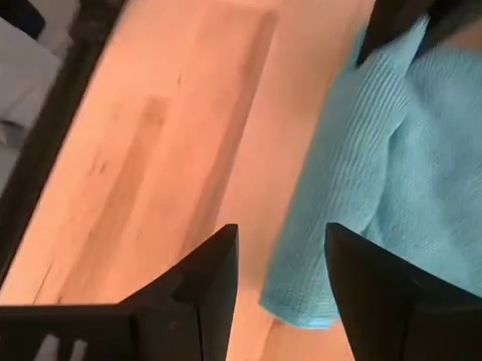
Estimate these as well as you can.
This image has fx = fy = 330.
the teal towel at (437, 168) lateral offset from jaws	right by 8.0 cm
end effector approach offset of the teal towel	5.7 cm
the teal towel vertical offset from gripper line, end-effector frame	up by 0.5 cm
